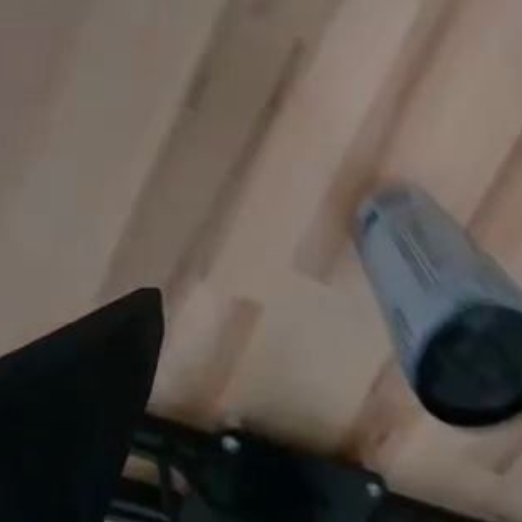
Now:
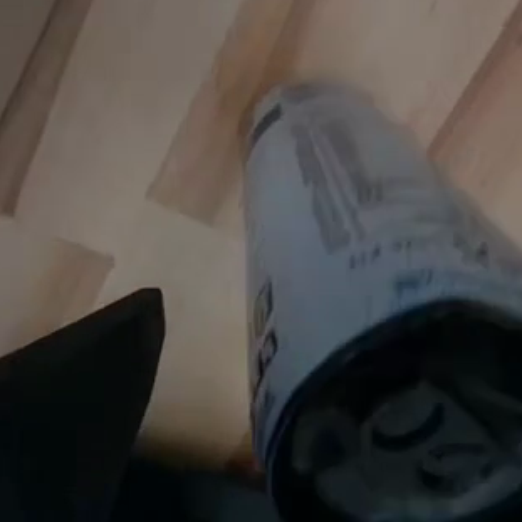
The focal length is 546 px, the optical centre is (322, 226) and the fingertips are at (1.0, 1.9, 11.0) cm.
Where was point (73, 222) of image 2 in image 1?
[241, 284]
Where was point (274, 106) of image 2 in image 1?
[372, 211]
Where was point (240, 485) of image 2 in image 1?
[337, 466]
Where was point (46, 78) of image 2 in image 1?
[232, 196]
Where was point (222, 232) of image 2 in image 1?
[335, 288]
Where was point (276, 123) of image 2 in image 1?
[376, 222]
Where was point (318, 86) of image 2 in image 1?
[397, 194]
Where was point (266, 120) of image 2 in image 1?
[369, 219]
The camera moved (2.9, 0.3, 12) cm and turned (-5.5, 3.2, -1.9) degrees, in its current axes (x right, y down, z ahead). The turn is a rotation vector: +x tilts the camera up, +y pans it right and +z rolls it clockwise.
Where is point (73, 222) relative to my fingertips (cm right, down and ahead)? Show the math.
Same point in image 1: (241, 284)
Lens distortion: small
Corrected for the turn = (241, 284) rotated by (5.5, -3.2, 1.9) degrees = (209, 228)
Disparity in x = 209 - 73 = 136 px
Pixels from centre = 209 - 322 = -113 px
Depth = (focal length * move right - pixels from centre * move ahead) / disparity = (546 * 2.9 - (-113) * 12) / 136 = (1583.4 - (-1356)) / 136 = 2939.4 / 136 = 21.6 cm
Right of the camera = (x - centre x) * depth / focal length = (73 - 322) * 21.6 / 546 = -9.9 cm
Down from the camera = (y - centre y) * depth / focal length = (222 - 226) * 21.6 / 546 = -0.2 cm
Offset = (right, down, depth) - fingertips = (-9.9, -0.2, 21.6) - (1.0, 1.9, 11.0) = (-10.9, -2.1, 10.6) cm
Would the fingertips close on that exact spot? no
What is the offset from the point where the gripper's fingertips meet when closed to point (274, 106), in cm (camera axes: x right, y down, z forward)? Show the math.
Same point in image 1: (372, 211)
Lens distortion: small
Corrected for the turn = (372, 211) rotated by (5.5, -3.2, 1.9) degrees = (343, 160)
Disparity in x = 343 - 274 = 69 px
Pixels from centre = 343 - 322 = 21 px
Depth = (focal length * move right - pixels from centre * move ahead) / disparity = (546 * 2.9 - 21 * 12) / 69 = (1583.4 - 252) / 69 = 1331.4 / 69 = 19.3 cm
Right of the camera = (x - centre x) * depth / focal length = (274 - 322) * 19.3 / 546 = -1.7 cm
Down from the camera = (y - centre y) * depth / focal length = (106 - 226) * 19.3 / 546 = -4.2 cm
Offset = (right, down, depth) - fingertips = (-1.7, -4.2, 19.3) - (1.0, 1.9, 11.0) = (-2.7, -6.1, 8.3) cm
Would the fingertips close on that exact spot? no
